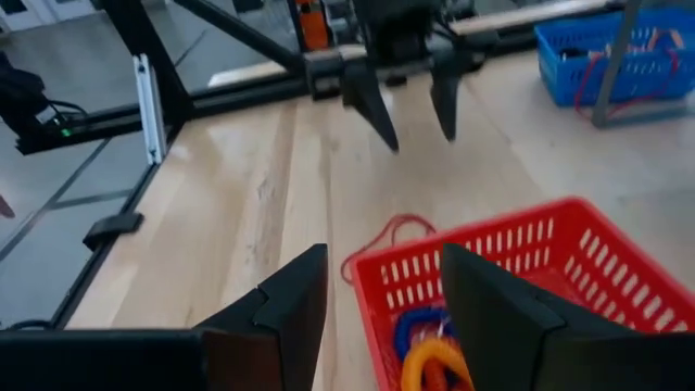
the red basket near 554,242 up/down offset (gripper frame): Down: 2 inches.
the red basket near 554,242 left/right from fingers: Right: 5 inches.
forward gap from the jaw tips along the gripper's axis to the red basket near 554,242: 4 inches.
